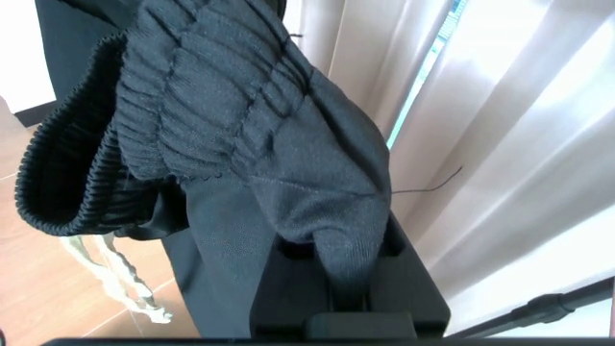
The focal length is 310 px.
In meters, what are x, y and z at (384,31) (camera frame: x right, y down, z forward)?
(0.184, -0.325, 0.700)

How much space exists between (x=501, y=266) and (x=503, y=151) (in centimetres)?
30.1

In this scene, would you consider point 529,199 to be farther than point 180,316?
No

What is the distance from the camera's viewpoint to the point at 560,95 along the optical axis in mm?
484

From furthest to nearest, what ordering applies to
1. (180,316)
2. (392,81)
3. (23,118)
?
(23,118) → (180,316) → (392,81)

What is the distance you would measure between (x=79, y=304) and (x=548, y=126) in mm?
1478

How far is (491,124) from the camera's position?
1.943 feet

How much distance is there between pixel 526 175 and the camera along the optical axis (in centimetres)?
63.0

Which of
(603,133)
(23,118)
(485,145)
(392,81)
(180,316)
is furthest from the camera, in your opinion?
(23,118)

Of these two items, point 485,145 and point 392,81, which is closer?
point 485,145

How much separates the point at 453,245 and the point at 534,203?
317mm

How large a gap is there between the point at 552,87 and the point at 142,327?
1.331m

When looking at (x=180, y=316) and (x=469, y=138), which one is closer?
(x=469, y=138)

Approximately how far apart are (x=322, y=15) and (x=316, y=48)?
0.312 feet

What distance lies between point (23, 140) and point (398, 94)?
1.737 metres

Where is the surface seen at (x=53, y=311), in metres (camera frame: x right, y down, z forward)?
(-0.889, 0.489, 1.090)

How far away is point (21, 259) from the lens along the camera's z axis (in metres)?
1.178

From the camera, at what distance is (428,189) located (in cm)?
84.5

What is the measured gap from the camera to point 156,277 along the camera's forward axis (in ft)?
3.961

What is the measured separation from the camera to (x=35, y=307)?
1.091m

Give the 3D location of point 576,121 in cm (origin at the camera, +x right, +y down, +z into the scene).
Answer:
(45.3, -8.8, 50.7)

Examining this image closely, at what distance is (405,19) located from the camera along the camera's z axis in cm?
63.9

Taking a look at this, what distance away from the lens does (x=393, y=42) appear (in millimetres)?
703
